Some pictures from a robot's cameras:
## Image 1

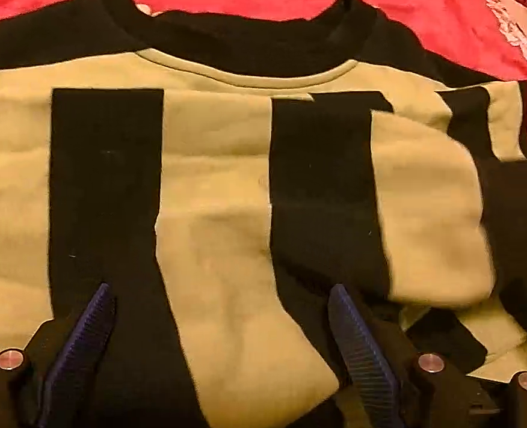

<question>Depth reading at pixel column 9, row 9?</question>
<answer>0.14 metres</answer>
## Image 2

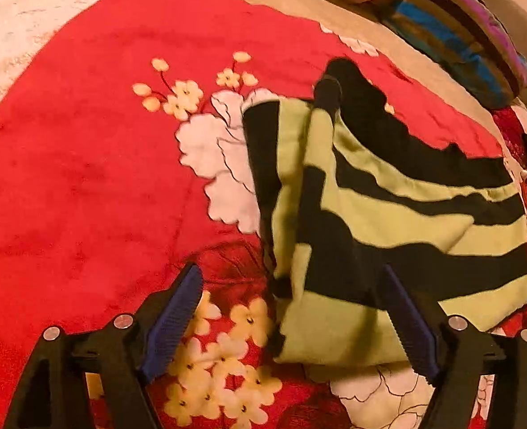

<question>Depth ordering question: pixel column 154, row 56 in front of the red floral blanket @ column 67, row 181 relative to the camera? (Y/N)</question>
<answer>N</answer>
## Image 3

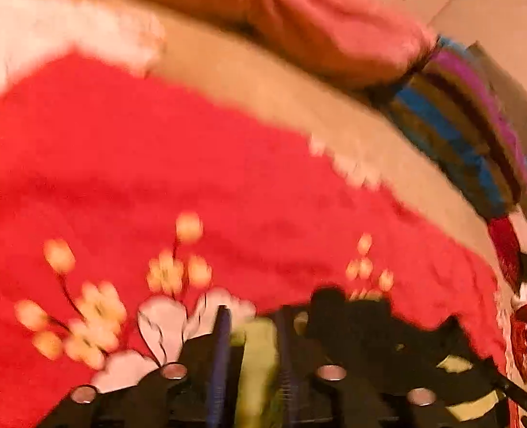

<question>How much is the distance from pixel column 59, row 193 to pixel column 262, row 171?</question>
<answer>0.17 metres</answer>
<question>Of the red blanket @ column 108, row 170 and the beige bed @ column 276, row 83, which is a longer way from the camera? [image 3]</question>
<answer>The beige bed</answer>
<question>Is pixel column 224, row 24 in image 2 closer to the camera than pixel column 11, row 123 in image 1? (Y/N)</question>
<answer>N</answer>
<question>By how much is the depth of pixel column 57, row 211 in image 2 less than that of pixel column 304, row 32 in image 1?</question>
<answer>0.05 metres</answer>
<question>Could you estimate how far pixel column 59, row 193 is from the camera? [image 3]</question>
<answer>0.16 metres</answer>
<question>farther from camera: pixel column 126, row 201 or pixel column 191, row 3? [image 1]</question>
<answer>Pixel column 191, row 3</answer>
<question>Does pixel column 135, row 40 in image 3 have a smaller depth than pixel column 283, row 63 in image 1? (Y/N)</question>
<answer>N</answer>
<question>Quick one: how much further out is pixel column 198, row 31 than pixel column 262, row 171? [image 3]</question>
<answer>0.20 metres</answer>
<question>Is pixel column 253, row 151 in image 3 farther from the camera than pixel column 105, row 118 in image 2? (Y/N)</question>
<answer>Y</answer>
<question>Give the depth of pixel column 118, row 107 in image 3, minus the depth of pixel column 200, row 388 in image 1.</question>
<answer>0.12 metres</answer>
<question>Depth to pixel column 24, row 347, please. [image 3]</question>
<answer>0.10 metres</answer>
